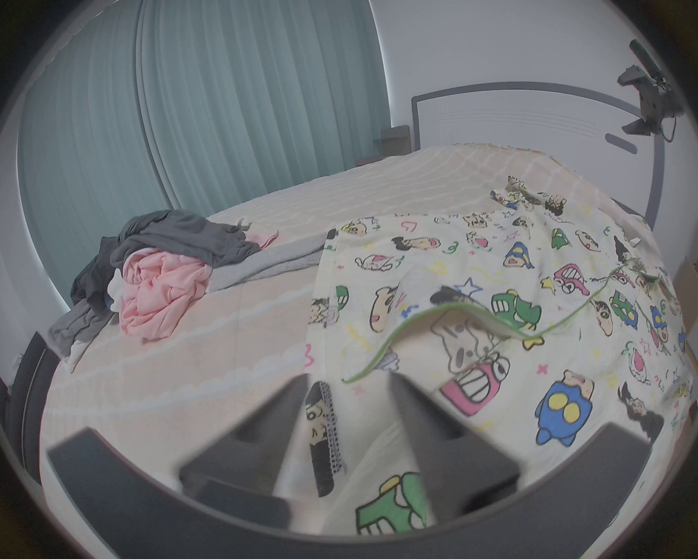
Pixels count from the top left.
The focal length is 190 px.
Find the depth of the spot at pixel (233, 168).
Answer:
about 988 mm
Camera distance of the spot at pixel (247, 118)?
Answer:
about 860 mm
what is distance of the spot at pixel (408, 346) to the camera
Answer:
about 117 mm
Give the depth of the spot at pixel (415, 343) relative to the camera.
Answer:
about 118 mm
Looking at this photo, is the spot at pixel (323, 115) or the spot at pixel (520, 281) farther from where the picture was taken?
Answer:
the spot at pixel (323, 115)
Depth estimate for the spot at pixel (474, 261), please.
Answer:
about 164 mm
